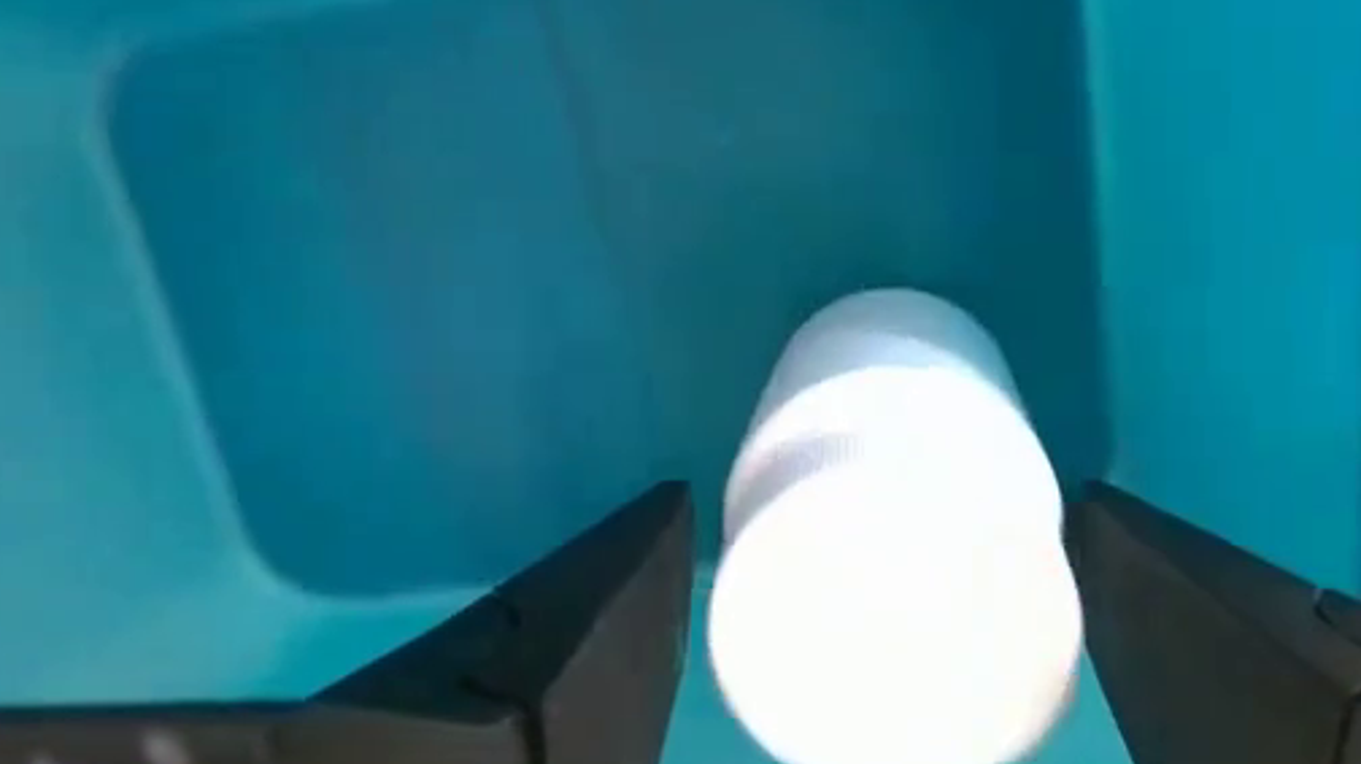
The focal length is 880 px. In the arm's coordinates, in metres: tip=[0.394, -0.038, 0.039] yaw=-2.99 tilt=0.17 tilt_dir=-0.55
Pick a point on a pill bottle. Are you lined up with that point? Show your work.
Pill bottle: at (895, 541)
Where the gripper would land: (899, 526)
Error right in the picture ≈ 0.001 m
Error up in the picture ≈ 0.011 m
Picture right, in the arm's axes = (cos(yaw), sin(yaw)) = (cos(-2.99), sin(-2.99)) = (-0.989, -0.151)
Picture up, in the arm's axes = (-sin(yaw), cos(yaw)) = (0.151, -0.989)
Move = error right × picture right + error up × picture up = 0.001 × (-0.989, -0.151) + 0.011 × (0.151, -0.989) = (0.001, -0.011) m
Goal = tip + move = (0.394, -0.038) + (0.001, -0.011) = (0.395, -0.049) m
Distance to move = √(0.001² + (-0.011)²) = 0.011 m
Lined up (within 0.02 m)? 0.011 < 0.02, so yes
